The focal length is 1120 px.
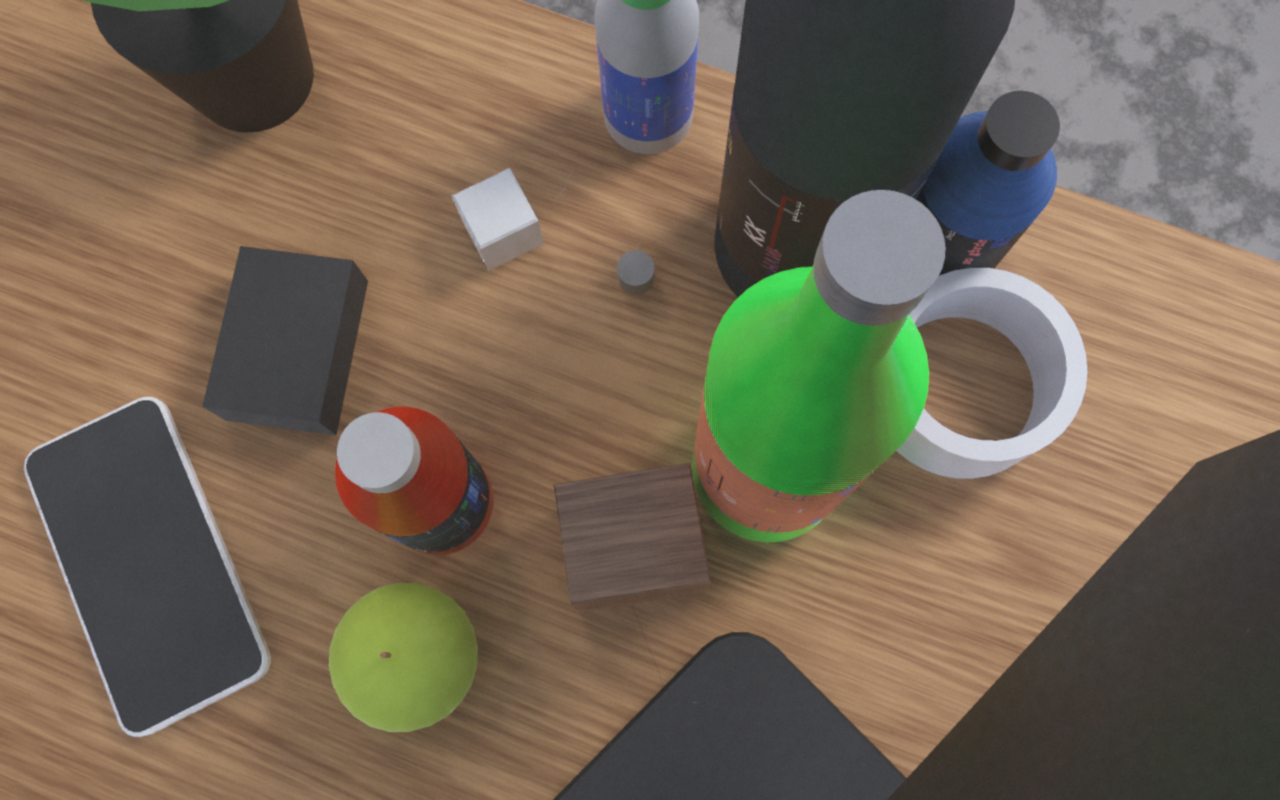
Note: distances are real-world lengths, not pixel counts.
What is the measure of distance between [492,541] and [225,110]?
0.263m

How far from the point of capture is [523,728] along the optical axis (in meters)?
0.538

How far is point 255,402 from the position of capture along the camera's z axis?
546mm

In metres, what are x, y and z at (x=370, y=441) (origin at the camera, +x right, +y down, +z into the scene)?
(-0.105, 0.016, 0.436)

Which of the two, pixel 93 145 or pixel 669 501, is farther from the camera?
pixel 93 145

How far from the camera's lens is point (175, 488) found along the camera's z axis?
560 mm

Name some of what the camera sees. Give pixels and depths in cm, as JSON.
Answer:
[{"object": "block", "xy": [631, 538], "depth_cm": 49.3}]

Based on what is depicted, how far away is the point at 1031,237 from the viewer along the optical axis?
59.4 cm

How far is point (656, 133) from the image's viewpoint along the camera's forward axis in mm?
586

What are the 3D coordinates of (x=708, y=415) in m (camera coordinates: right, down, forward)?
(0.025, 0.006, 0.413)

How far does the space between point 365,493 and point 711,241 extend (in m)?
0.241

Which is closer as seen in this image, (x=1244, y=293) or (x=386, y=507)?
(x=386, y=507)

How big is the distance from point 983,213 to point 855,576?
7.32 inches

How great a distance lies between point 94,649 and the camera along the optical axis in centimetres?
54.2

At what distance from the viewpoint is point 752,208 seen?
480 millimetres

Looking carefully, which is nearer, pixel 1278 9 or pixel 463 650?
pixel 463 650

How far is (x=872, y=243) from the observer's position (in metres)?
0.274

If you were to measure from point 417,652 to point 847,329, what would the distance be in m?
0.277
